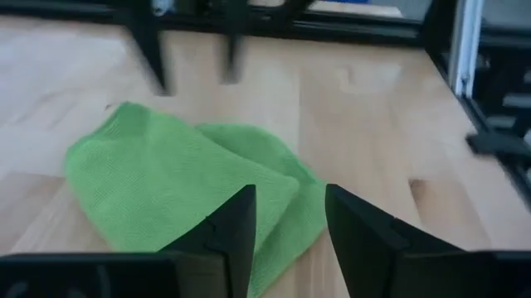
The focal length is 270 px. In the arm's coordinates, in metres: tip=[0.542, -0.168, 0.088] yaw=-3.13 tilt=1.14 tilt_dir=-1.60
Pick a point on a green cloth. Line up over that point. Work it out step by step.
Green cloth: pixel (155, 170)
Going straight down, the gripper lands at: (273, 274)
Offset right in the image ≈ -0.089 m
Offset up in the image ≈ 0.067 m
Image right, in the arm's axes = (cos(yaw), sin(yaw)) = (cos(-3.13), sin(-3.13)) = (-1.000, -0.012)
Image up, in the arm's axes = (-sin(yaw), cos(yaw)) = (0.012, -1.000)
Move = offset right × image right + offset up × image up = -0.089 × (-1.000, -0.012) + 0.067 × (0.012, -1.000) = (0.090, -0.066) m
Target = tip + move = (0.542, -0.168) + (0.090, -0.066) = (0.632, -0.234) m
Distance to move = √(0.090² + (-0.066)²) = 0.112 m
Lined up before moving (within 0.02 m)? 0.112 ≥ 0.02, so no
